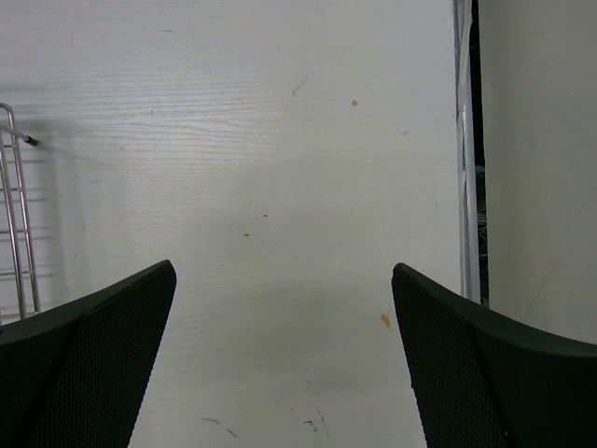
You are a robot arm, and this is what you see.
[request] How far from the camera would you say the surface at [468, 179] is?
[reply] 33.5 centimeters.
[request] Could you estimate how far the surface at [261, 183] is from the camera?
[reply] Approximately 30.4 centimeters.
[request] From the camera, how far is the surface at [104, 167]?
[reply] Approximately 28.7 centimeters.
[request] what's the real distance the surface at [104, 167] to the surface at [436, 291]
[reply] Best guess: 27.2 centimeters.
